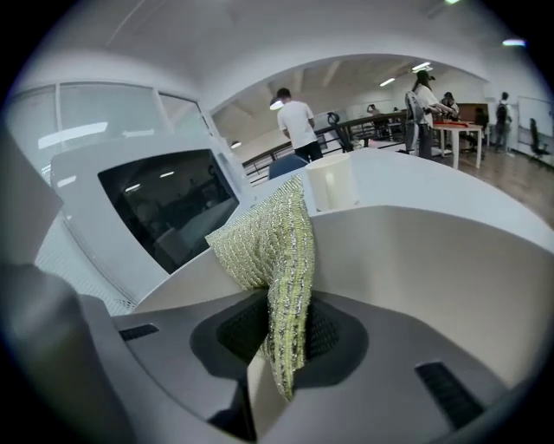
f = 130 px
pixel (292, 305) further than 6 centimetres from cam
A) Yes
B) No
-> A) Yes
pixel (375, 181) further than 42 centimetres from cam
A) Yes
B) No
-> B) No
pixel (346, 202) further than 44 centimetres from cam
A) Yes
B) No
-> B) No
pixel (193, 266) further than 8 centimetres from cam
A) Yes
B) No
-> A) Yes
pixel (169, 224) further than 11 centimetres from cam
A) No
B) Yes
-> B) Yes
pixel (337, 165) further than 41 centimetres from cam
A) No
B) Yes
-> A) No
